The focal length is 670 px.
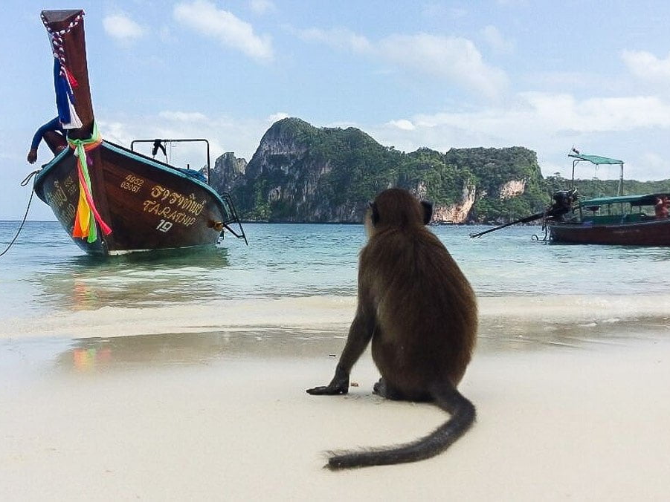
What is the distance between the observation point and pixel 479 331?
18.0ft

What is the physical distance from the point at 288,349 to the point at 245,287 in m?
5.08

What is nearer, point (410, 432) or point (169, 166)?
point (410, 432)

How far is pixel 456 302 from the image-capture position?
9.10ft

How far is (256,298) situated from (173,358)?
4091 millimetres

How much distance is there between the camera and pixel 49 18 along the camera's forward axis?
35.7ft

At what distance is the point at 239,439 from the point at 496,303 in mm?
5692

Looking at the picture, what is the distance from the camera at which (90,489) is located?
1858mm

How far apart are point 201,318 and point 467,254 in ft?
46.5

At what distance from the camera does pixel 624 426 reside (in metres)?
2.56

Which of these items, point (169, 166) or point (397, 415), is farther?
point (169, 166)

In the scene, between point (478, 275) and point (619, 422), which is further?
point (478, 275)

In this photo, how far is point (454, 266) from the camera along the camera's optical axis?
9.41ft

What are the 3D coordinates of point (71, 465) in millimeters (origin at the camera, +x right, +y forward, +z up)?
(-817, 2034, -665)

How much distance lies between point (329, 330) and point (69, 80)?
26.5 feet

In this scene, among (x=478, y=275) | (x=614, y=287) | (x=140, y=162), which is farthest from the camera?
(x=140, y=162)

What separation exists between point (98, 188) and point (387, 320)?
1209 cm

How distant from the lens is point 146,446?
2.21 meters

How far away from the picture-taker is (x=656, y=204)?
2186 centimetres

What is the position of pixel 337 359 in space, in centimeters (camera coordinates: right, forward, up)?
(1, 419, -68)

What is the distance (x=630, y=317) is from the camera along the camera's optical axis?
6412 millimetres

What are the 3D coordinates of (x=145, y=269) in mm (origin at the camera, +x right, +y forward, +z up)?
(-3539, 12331, -355)

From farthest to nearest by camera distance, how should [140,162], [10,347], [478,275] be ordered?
[140,162]
[478,275]
[10,347]
